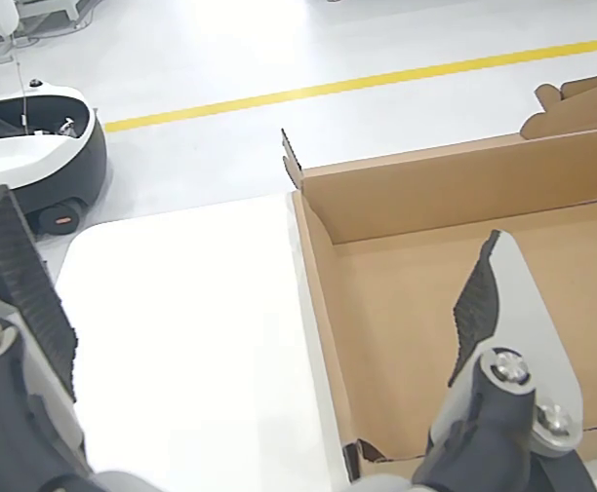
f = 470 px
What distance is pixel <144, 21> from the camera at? 2.908 metres.
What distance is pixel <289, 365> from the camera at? 0.360 metres.
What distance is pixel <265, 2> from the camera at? 2.874 metres.
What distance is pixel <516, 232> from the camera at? 0.411 metres.
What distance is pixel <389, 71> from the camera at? 2.085 metres.
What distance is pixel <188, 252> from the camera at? 0.441 metres.
